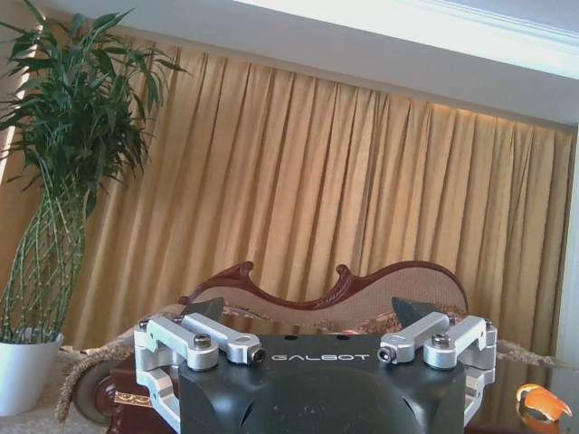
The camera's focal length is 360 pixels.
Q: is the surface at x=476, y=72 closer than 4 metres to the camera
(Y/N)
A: Y
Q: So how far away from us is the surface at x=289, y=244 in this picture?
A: 2.67 metres
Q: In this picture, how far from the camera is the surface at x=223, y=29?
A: 2.24 metres
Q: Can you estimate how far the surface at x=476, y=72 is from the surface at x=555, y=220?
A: 1.51 metres
